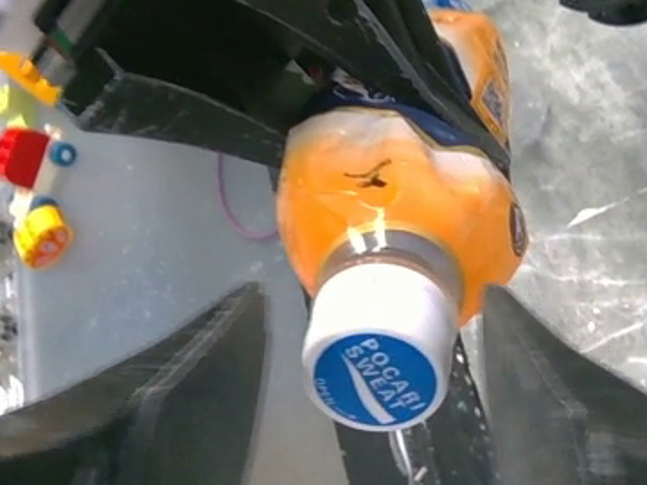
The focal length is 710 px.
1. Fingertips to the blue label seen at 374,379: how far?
~19 mm
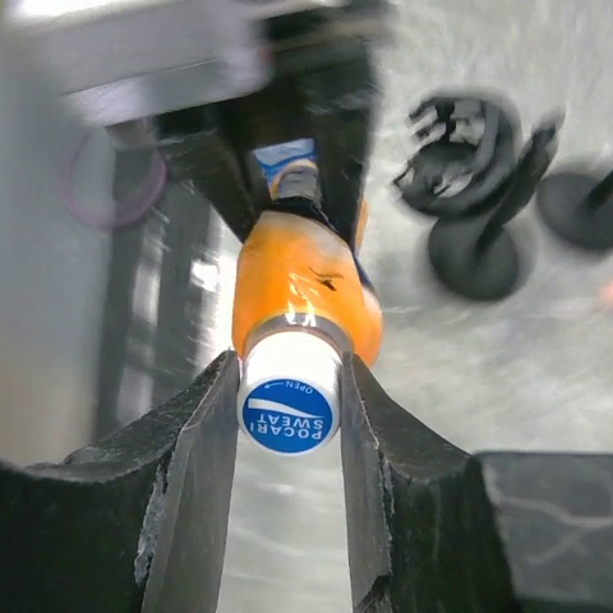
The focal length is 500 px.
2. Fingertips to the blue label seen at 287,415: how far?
~18 mm
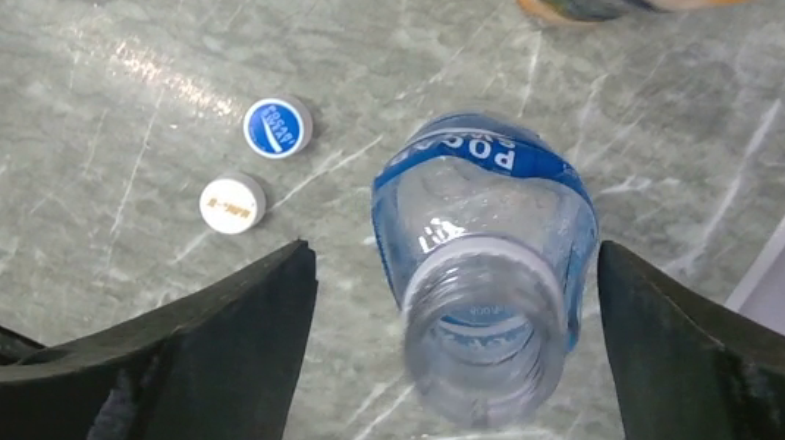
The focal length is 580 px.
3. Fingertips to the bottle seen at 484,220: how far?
~33 mm
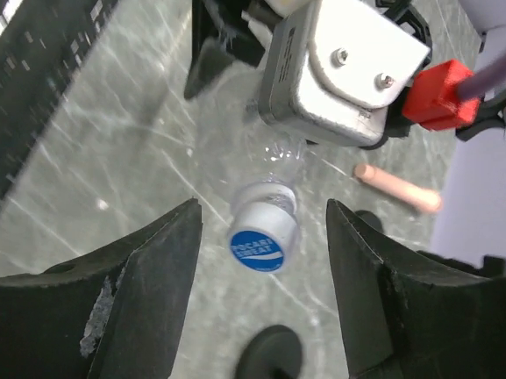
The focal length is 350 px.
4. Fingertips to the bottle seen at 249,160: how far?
~30 mm
